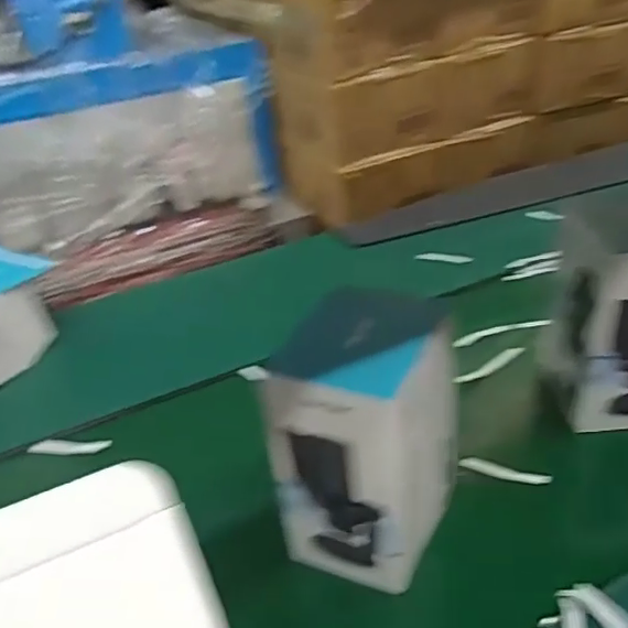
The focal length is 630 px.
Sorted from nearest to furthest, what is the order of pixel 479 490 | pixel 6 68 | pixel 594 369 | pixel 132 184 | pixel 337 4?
pixel 594 369 < pixel 479 490 < pixel 337 4 < pixel 6 68 < pixel 132 184

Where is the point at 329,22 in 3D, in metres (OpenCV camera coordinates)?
(0.034, -0.579, 1.287)

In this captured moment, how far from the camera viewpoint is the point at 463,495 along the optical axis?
30.98 inches

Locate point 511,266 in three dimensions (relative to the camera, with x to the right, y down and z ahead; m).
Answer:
(0.339, -0.081, 1.065)

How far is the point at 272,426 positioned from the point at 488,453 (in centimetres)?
46.4

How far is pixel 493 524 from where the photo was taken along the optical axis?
0.783 metres

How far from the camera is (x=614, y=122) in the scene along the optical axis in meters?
1.602

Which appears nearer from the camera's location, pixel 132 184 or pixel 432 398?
pixel 432 398

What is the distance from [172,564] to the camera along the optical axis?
10.01 inches

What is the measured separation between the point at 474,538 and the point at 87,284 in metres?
1.003

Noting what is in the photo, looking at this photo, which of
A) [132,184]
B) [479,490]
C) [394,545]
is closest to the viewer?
[394,545]

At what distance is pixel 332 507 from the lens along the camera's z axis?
0.543 metres

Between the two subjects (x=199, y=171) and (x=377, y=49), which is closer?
(x=377, y=49)

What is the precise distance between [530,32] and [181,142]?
2.795 feet

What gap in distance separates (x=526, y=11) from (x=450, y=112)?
0.254 metres

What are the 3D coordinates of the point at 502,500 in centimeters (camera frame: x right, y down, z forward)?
(24.5, 24.2, 78.9)

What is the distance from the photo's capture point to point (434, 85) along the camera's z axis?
4.574 ft

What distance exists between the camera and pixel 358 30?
126.9 cm

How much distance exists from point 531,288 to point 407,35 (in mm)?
617

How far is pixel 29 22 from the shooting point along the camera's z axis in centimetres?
145.3

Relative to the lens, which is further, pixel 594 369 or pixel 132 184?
pixel 132 184

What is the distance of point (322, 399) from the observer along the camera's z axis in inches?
18.45

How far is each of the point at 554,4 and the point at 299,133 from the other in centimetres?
65.4
